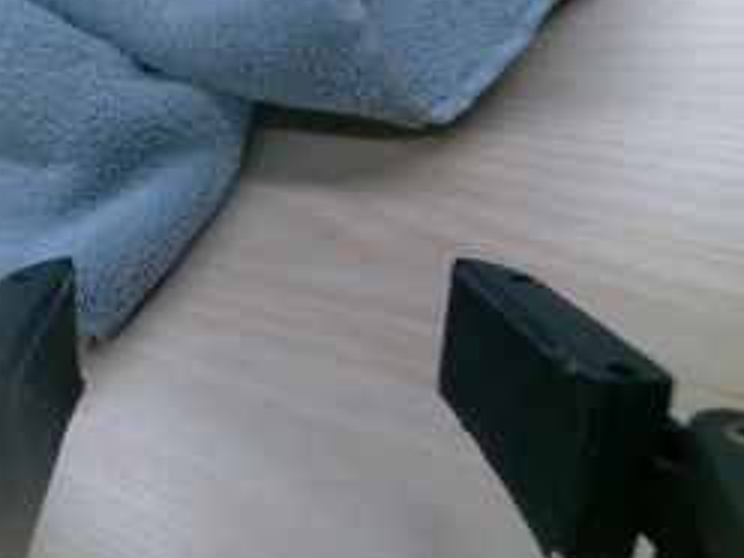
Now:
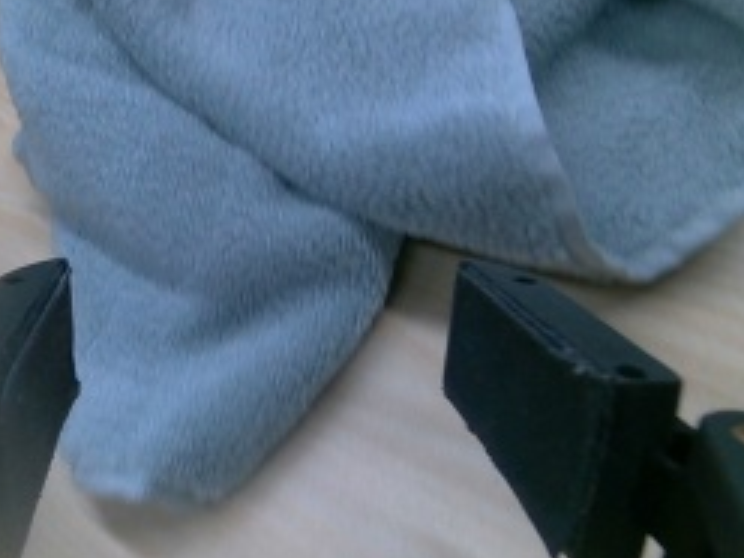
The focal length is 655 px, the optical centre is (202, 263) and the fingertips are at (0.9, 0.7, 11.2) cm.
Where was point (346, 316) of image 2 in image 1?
[206, 174]
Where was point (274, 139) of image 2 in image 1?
[128, 25]
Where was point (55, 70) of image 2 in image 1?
out of view
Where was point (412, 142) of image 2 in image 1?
[246, 9]
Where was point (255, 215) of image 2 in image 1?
[116, 88]
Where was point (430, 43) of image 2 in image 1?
out of view
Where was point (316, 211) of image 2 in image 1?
[171, 85]
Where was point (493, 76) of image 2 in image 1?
out of view
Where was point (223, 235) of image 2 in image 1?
[88, 106]
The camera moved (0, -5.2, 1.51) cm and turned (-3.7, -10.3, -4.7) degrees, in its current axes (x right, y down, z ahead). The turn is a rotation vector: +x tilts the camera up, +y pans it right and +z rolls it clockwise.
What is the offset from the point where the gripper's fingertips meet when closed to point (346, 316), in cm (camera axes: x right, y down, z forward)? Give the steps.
In image 1: (206, 174)
Lens distortion: small
With the camera's turn undone = (206, 174) rotated by (3.7, 10.3, 4.7) degrees = (335, 134)
Disparity in y = 134 - 316 = -182 px
Pixels from centre = 134 - 263 = -129 px
Depth = (focal length * move down - pixels from centre * move ahead) / disparity = (655 * (-5.2) - (-129) * 1.51) / (-182) = (-3406 - (-194.79)) / (-182) = -3211.21 / (-182) = 17.6 cm
Right of the camera = (x - centre x) * depth / focal length = (346 - 202) * 17.6 / 655 = 3.9 cm
Down from the camera = (y - centre y) * depth / focal length = (316 - 263) * 17.6 / 655 = 1.4 cm
Offset = (right, down, depth) - fingertips = (3.9, 1.4, 17.6) - (0.9, 0.7, 11.2) = (3.0, 0.7, 6.4) cm
If I closed now, would that point be between the fingertips? no
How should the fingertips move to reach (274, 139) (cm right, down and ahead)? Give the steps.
In image 1: (128, 25)
Lens distortion: small
With the camera's turn undone = (128, 25) rotated by (3.7, 10.3, 4.7) degrees = (268, -24)
Disparity in y = -24 - 139 = -163 px
Pixels from centre = -24 - 263 = -287 px
Depth = (focal length * move down - pixels from centre * move ahead) / disparity = (655 * (-5.2) - (-287) * 1.51) / (-163) = (-3406 - (-433.37)) / (-163) = -2972.63 / (-163) = 18.2 cm
Right of the camera = (x - centre x) * depth / focal length = (274 - 202) * 18.2 / 655 = 2.0 cm
Down from the camera = (y - centre y) * depth / focal length = (139 - 263) * 18.2 / 655 = -3.4 cm
Offset = (right, down, depth) - fingertips = (2.0, -3.4, 18.2) - (0.9, 0.7, 11.2) = (1.1, -4.1, 7.0) cm
If I closed now, would that point be between the fingertips? no
